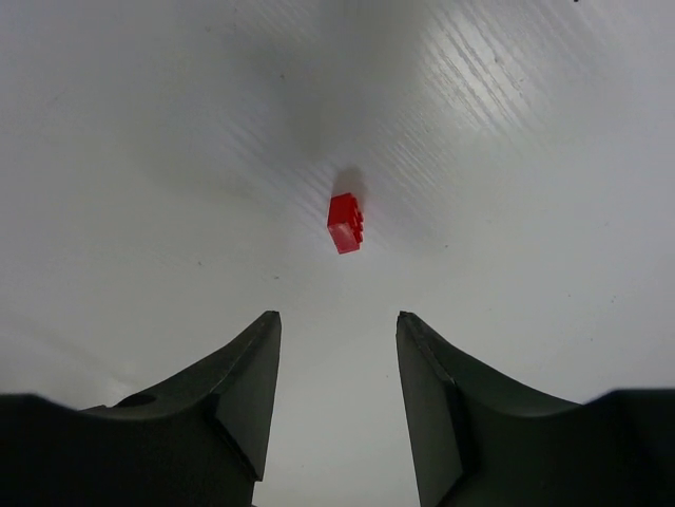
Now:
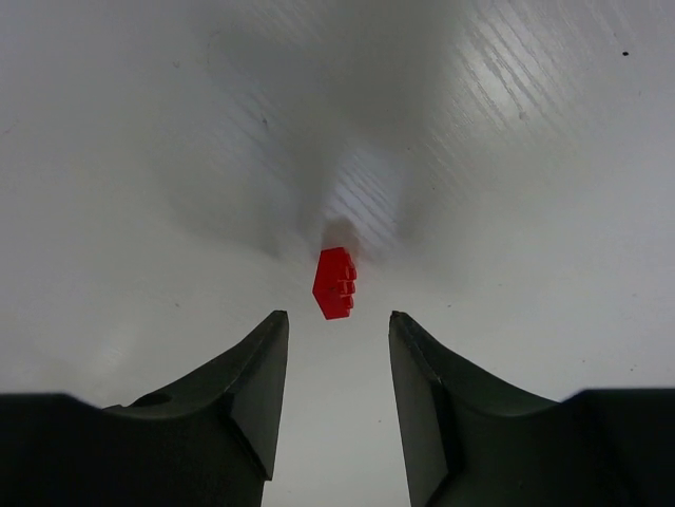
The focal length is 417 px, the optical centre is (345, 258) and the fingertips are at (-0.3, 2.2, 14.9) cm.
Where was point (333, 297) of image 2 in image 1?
[345, 232]
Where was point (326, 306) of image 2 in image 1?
[339, 241]
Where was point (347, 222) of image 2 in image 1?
[356, 169]
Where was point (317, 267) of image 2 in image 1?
[330, 210]
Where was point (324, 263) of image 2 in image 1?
[335, 207]
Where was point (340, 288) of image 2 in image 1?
[351, 224]
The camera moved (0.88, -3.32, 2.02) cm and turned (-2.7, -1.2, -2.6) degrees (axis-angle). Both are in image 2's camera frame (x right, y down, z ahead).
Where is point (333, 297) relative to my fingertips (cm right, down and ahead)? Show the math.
Same point in image 1: (345, 232)
Lens distortion: small
Corrected for the turn = (345, 232) rotated by (2.7, 1.2, 2.6) degrees = (355, 212)
Disparity in y = 212 - 297 = -85 px
Pixels from centre = 212 - 258 = -46 px
Depth = (focal length × move down - pixels from centre × move ahead) / disparity = (417 × (-3.32) - (-46) × 2.02) / (-85) = (-1384.44 - (-92.92)) / (-85) = -1291.52 / (-85) = 15.2 cm
Right of the camera = (x - centre x) × depth / focal length = (333 - 345) × 15.2 / 417 = -0.4 cm
Down from the camera = (y - centre y) × depth / focal length = (297 - 258) × 15.2 / 417 = 1.4 cm
Offset = (right, down, depth) - fingertips = (-0.4, 1.4, 15.2) - (-0.3, 2.2, 14.9) = (-0.1, -0.8, 0.3) cm
Between the fingers? maybe
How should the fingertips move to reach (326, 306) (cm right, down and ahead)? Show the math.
Same point in image 1: (339, 241)
Lens distortion: small
Corrected for the turn = (339, 241) rotated by (2.7, 1.2, 2.6) degrees = (349, 221)
Disparity in y = 221 - 306 = -85 px
Pixels from centre = 221 - 258 = -37 px
Depth = (focal length × move down - pixels from centre × move ahead) / disparity = (417 × (-3.32) - (-37) × 2.02) / (-85) = (-1384.44 - (-74.74)) / (-85) = -1309.7 / (-85) = 15.4 cm
Right of the camera = (x - centre x) × depth / focal length = (326 - 345) × 15.4 / 417 = -0.7 cm
Down from the camera = (y - centre y) × depth / focal length = (306 - 258) × 15.4 / 417 = 1.8 cm
Offset = (right, down, depth) - fingertips = (-0.7, 1.8, 15.4) - (-0.3, 2.2, 14.9) = (-0.4, -0.4, 0.5) cm
Between the fingers? maybe
